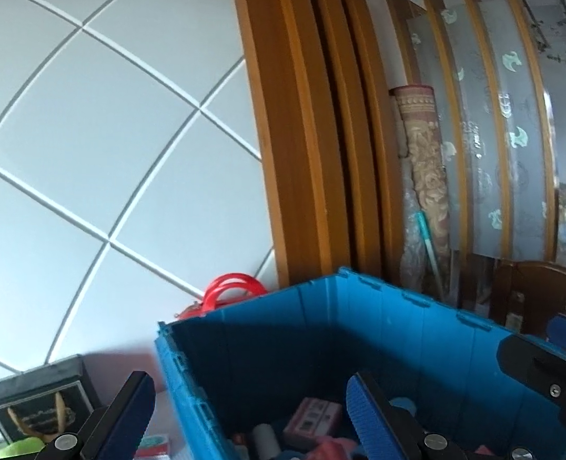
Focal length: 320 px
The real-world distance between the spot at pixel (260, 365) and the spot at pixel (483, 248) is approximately 124.2 centimetres.
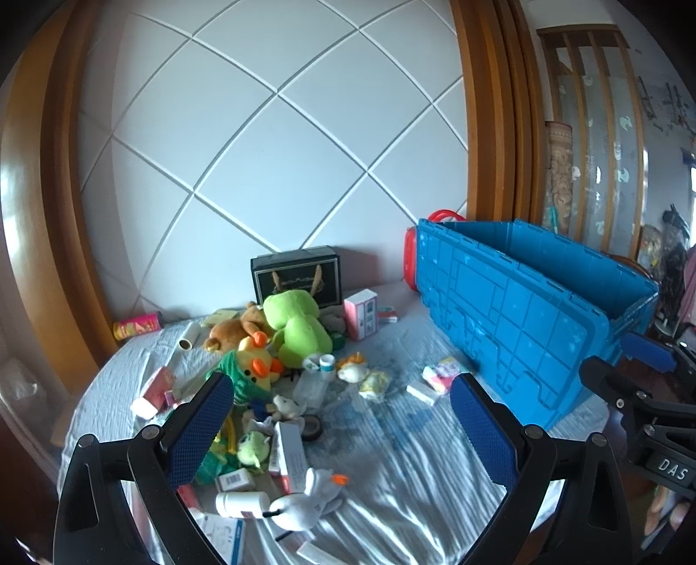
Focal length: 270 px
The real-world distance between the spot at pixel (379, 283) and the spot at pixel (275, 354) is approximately 58.1 centimetres.
